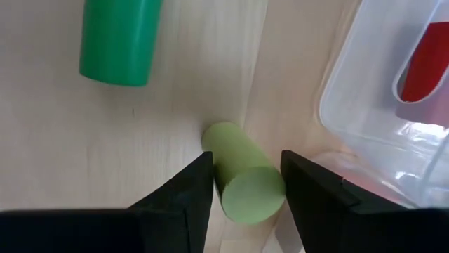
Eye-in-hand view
With pixel columns counted from the left edge, is the dark green cylinder @ <119, 39>'s column minus the centre column negative or positive?
negative
If a push sent the dark green cylinder @ <119, 39> sliding away from the lime cylinder @ <243, 172>, which direction would it head from the camera's viewpoint, right or left?
left
